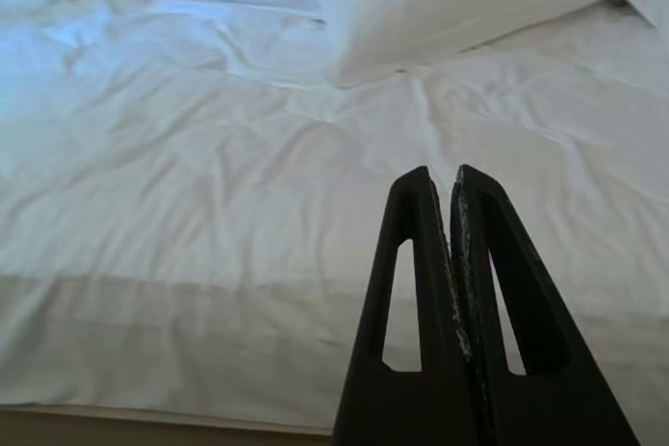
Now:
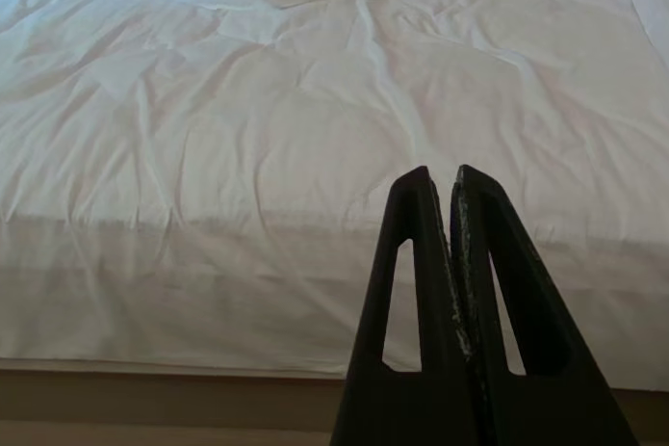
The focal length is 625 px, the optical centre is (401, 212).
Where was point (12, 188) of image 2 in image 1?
[102, 251]
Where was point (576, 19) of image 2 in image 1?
[620, 100]
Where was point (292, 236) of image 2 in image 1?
[350, 303]
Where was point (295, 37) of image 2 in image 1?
[357, 115]
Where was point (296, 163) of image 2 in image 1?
[356, 235]
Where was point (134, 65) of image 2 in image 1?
[211, 139]
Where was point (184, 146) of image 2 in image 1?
[254, 217]
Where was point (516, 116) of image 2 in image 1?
[561, 194]
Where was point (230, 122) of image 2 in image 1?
[296, 195]
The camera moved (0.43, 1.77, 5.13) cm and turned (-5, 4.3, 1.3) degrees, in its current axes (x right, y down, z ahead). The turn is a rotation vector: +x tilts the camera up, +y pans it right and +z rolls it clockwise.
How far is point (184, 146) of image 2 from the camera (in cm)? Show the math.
In image 1: (254, 217)
Lens distortion: small
With the camera's turn undone = (254, 217) rotated by (5, -4.3, -1.3) degrees = (203, 166)
Parallax in y = 166 − 146 = 20 px
Pixels from centre = 166 − 212 = -46 px
Depth = (focal length × move down − pixels from centre × move ahead) / parallax = (625 × 1.77 − (-46) × 5.13) / 20 = (1106.25 − (-235.98)) / 20 = 1342.23 / 20 = 67.1 cm
